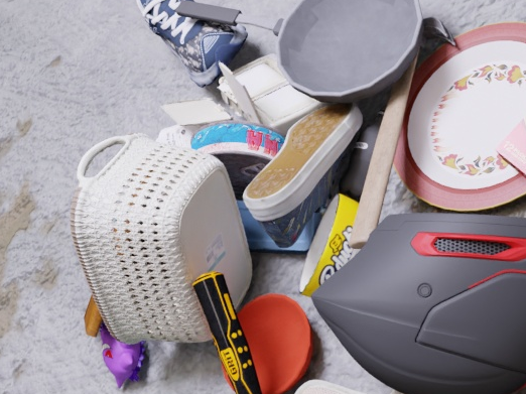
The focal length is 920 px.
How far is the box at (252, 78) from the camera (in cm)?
116.4
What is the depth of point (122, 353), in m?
1.149
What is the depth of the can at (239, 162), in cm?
113.6
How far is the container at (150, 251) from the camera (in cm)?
107.6
